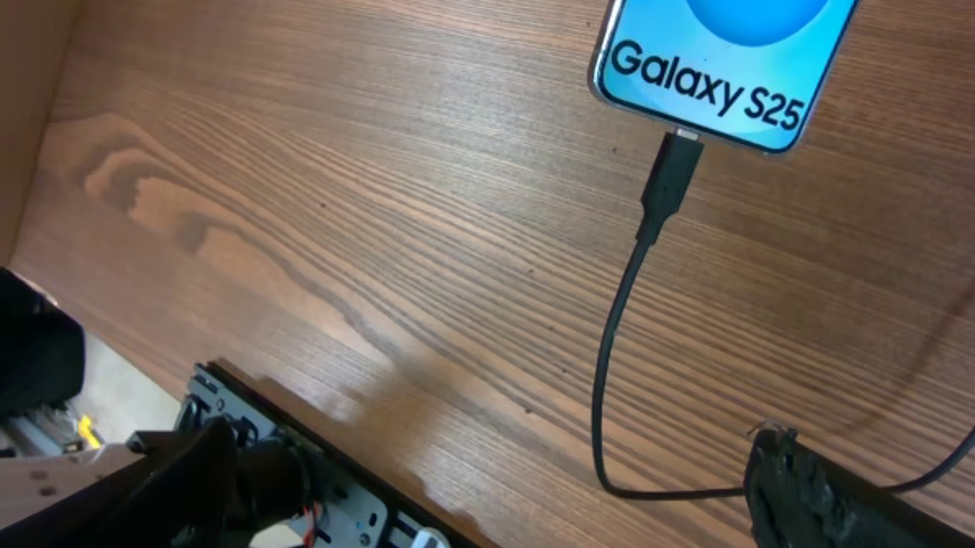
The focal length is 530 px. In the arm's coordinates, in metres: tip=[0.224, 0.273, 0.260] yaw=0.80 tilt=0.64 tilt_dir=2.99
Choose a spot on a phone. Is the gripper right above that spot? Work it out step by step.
Phone: at (720, 36)
Where the gripper would land: (658, 343)
Offset right in the image ≈ 0.040 m
Offset up in the image ≈ 0.100 m
Image right, in the arm's axes = (cos(yaw), sin(yaw)) = (cos(0.80), sin(0.80)) = (0.697, 0.717)
Image up, in the arm's axes = (-sin(yaw), cos(yaw)) = (-0.717, 0.697)
Move = offset right × image right + offset up × image up = 0.040 × (0.697, 0.717) + 0.100 × (-0.717, 0.697) = (-0.044, 0.098) m
Target = tip + move = (0.224, 0.273) + (-0.044, 0.098) = (0.180, 0.371) m
Distance to move = √((-0.044)² + 0.098²) = 0.107 m
Lined up (within 0.02 m)? 0.107 ≥ 0.02, so no
